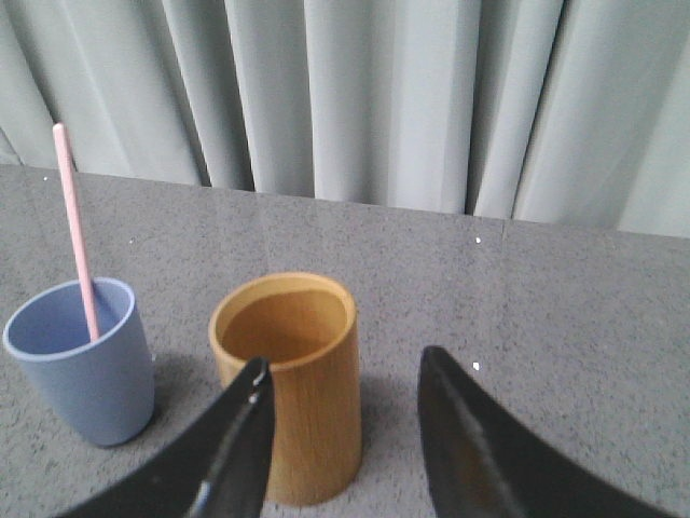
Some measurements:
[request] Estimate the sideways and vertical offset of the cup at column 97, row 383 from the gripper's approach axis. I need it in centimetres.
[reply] 15.4 cm to the left; 12.3 cm down
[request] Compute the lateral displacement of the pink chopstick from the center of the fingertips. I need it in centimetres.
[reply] 18.7 cm to the left
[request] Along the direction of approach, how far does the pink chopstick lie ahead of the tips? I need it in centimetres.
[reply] 25.0 cm
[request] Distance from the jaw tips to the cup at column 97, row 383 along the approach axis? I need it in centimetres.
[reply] 17.9 cm
